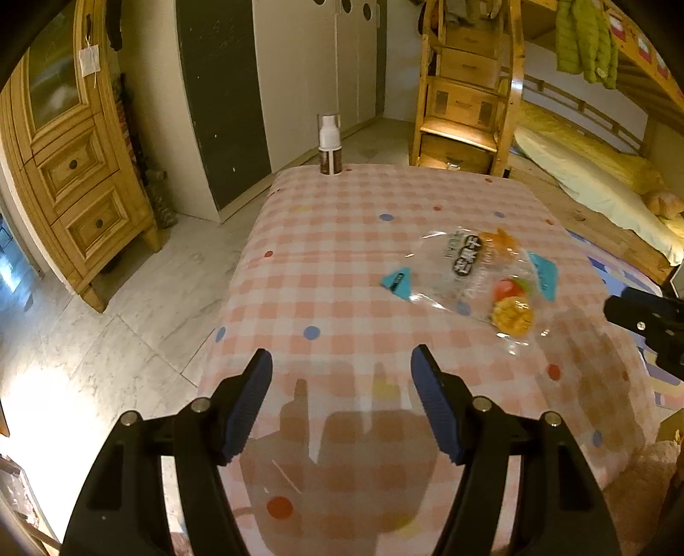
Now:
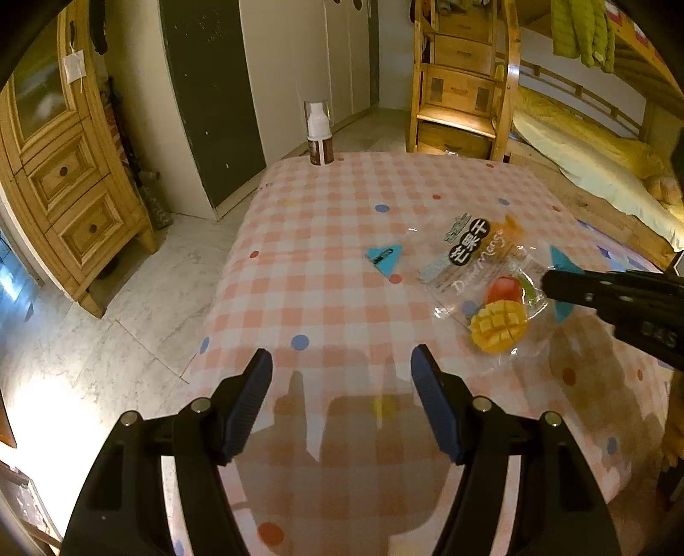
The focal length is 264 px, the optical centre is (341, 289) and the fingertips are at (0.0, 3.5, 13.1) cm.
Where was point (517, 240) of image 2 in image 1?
[508, 250]
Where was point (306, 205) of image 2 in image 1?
[316, 212]
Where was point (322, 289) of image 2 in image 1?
[330, 290]
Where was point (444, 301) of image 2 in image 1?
[441, 304]
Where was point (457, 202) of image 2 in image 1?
[455, 214]
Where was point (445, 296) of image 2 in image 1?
[442, 300]
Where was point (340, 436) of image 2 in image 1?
[341, 429]
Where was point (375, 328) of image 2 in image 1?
[378, 328]
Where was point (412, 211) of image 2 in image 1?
[413, 222]
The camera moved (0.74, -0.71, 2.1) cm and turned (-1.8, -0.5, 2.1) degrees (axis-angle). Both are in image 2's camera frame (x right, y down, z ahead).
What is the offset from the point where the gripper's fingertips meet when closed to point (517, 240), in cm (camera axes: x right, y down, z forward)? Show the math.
Match in image 1: (508, 250)
Lens distortion: too large to triangulate
Depth by eye ≈ 18.2 cm
Right of the camera ≈ 14.8 cm
Down from the camera ≈ -4.1 cm
From the fingertips = (right, down, depth) − fingertips = (14.8, -4.1, 18.2) − (0.0, 3.5, 13.1) = (14.8, -7.6, 5.1) cm
Between the fingers? no
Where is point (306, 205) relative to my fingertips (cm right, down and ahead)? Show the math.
Match in image 1: (316, 212)
Lens distortion: small
Without the rotation = (316, 212) rotated by (1.8, 0.5, -2.1) degrees = (315, 204)
Shift in x = 315 − 306 = 9 px, too small to triangulate
Depth by eye ≈ 26.9 cm
Right of the camera ≈ -3.7 cm
Down from the camera ≈ -8.8 cm
From the fingertips = (right, down, depth) − fingertips = (-3.7, -8.8, 26.9) − (0.0, 3.5, 13.1) = (-3.7, -12.3, 13.8) cm
Between the fingers? no
